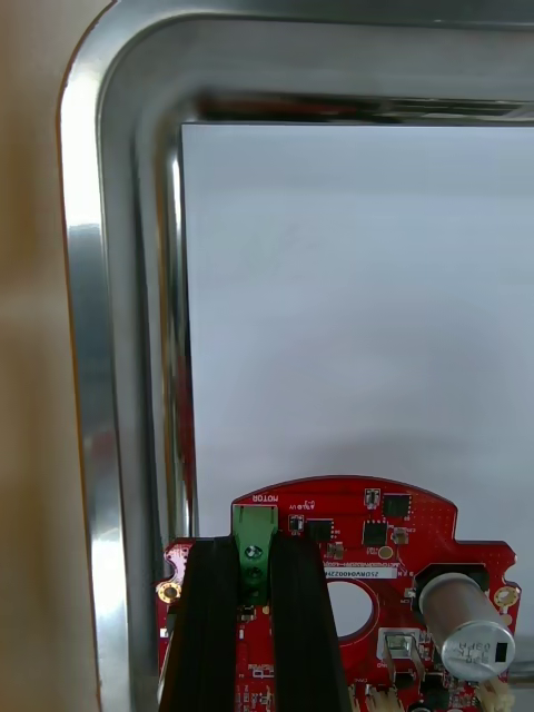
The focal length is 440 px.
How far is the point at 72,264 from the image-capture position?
118mm

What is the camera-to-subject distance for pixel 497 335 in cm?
15.7

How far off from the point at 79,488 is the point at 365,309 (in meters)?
0.123

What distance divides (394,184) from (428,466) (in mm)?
104

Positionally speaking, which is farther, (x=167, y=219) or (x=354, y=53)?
(x=167, y=219)

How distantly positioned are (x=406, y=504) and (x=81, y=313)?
0.100 metres

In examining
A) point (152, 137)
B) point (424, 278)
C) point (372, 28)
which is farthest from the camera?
point (424, 278)

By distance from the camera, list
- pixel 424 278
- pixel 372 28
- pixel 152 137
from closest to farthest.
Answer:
pixel 372 28, pixel 152 137, pixel 424 278

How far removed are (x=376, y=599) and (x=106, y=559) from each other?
8.1cm

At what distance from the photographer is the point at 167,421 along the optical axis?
0.154m

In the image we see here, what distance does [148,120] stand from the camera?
12.7 cm

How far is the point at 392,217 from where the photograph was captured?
0.484 ft

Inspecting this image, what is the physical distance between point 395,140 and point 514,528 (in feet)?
0.508

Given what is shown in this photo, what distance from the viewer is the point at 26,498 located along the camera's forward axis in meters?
0.162

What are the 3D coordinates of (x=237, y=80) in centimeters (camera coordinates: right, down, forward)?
(-0.6, -7.7, 12.7)

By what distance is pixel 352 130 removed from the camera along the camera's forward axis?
142 mm

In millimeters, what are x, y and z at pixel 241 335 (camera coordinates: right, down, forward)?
(-5, -3, 152)

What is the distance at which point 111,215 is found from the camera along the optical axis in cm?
11.8

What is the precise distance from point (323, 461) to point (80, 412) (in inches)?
3.43

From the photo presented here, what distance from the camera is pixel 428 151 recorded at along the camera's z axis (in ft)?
0.474

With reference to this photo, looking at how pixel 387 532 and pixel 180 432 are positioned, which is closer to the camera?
pixel 387 532

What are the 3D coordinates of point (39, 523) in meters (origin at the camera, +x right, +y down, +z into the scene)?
(-0.082, 0.067, 0.163)

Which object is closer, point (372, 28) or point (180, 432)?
point (372, 28)
